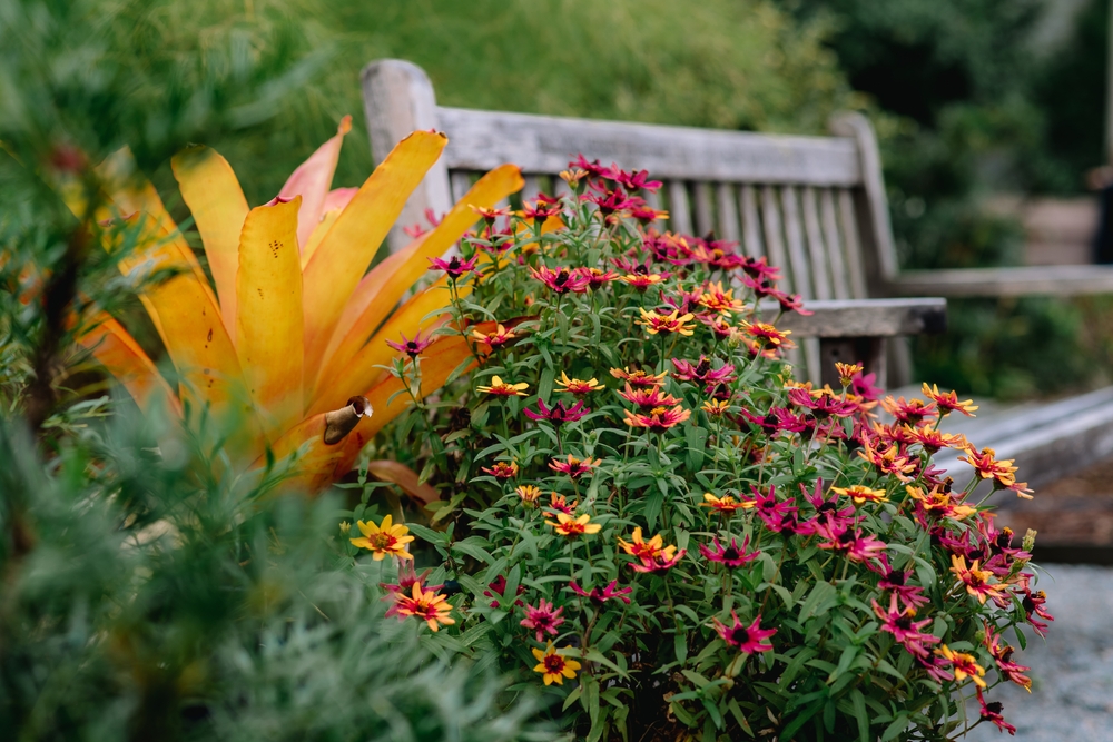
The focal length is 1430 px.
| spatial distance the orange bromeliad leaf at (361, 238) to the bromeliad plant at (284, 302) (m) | 0.20 |
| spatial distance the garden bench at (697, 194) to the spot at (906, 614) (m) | 1.61 |
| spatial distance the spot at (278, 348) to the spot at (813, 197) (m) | 1.83 |
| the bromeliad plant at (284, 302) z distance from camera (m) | 2.24 |
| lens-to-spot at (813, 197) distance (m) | 3.67 |
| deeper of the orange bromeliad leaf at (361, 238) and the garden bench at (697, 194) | garden bench |
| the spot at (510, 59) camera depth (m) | 4.03 |
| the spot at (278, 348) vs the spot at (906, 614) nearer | spot at (906, 614) |
